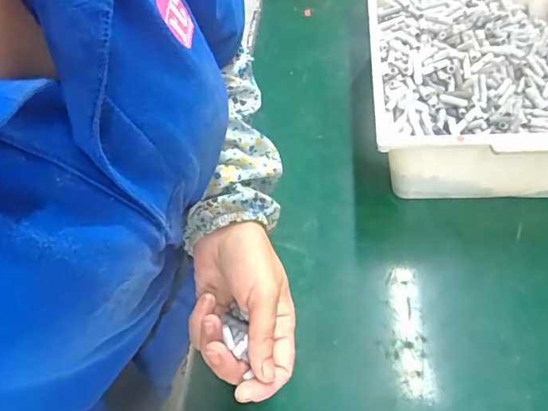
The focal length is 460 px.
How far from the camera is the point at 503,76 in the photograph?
0.536 meters

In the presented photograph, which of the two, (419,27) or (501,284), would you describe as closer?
(501,284)

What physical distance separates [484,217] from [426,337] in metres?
0.154

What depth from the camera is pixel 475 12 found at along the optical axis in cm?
56.6

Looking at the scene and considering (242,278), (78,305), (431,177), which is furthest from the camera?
(431,177)

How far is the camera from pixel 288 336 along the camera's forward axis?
31.4 centimetres

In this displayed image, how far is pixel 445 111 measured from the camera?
1.691 feet

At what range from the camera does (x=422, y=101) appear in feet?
1.679

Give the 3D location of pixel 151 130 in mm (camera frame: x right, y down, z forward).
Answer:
(-60, -38, 230)

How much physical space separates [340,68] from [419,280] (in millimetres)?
350

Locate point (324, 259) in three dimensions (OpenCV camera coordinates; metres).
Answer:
(0.055, 0.057, 0.480)

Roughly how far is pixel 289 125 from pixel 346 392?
0.343 m

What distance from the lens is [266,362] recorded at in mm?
296

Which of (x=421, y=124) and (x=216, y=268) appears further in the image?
(x=421, y=124)

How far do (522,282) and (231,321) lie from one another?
11.66 inches

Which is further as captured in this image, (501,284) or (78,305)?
(501,284)

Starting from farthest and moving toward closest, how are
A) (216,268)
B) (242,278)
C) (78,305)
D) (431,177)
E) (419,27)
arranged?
1. (419,27)
2. (431,177)
3. (216,268)
4. (242,278)
5. (78,305)

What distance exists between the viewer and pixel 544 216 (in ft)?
1.538

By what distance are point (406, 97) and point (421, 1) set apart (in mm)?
173

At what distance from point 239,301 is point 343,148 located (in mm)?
320

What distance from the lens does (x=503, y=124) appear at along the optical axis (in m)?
0.511

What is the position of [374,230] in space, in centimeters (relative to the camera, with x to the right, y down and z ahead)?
(11.2, 2.7, 49.3)

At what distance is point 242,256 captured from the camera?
11.94 inches
